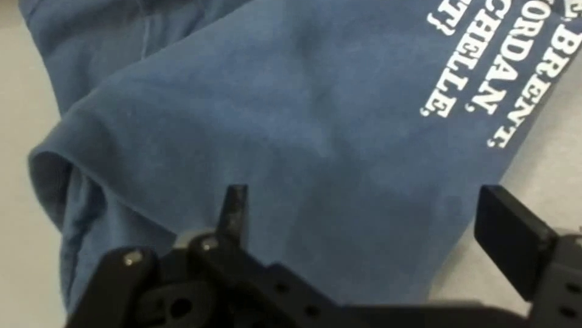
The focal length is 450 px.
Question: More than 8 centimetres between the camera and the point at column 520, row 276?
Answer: Yes

